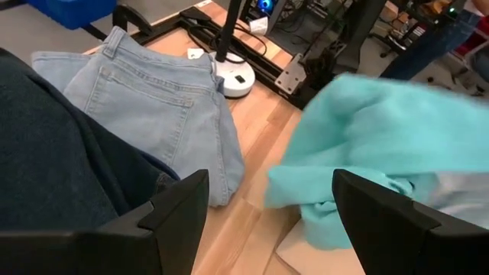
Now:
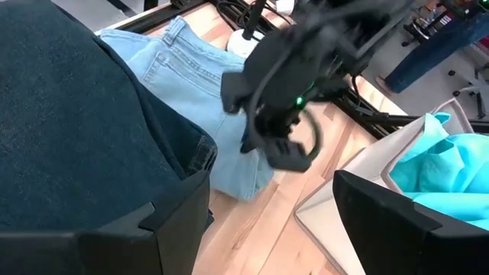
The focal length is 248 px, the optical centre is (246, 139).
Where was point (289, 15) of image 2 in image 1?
[264, 35]
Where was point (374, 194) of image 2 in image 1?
on the gripper
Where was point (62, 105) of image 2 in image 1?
out of view
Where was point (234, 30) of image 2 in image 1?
[207, 52]
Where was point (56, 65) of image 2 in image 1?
out of view
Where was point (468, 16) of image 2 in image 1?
[439, 26]
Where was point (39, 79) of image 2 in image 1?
out of view
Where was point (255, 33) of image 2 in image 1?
[229, 54]
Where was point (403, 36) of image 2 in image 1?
[381, 47]
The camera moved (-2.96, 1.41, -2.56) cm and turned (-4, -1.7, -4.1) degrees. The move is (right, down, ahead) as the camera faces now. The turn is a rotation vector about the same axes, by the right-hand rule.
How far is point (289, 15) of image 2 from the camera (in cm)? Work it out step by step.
In image 1: (264, 35)
Lens distortion: small
Corrected for the turn = (264, 35) rotated by (4, 1.7, 4.1) degrees = (280, 16)
Disparity in x = 280 - 289 = -9 px, too small to triangulate
Estimated depth ≈ 74.5 cm
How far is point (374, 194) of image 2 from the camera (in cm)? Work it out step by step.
In image 1: it moves with the camera, so can't triangulate
Estimated depth ≈ 7.7 cm
